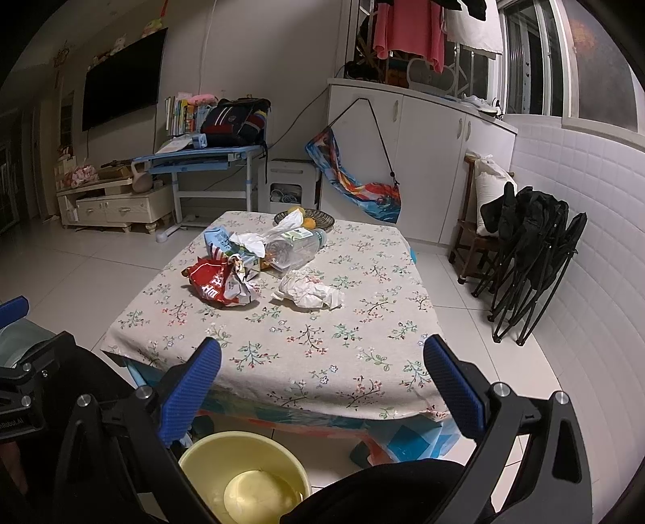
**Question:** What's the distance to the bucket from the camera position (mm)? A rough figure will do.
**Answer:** 352

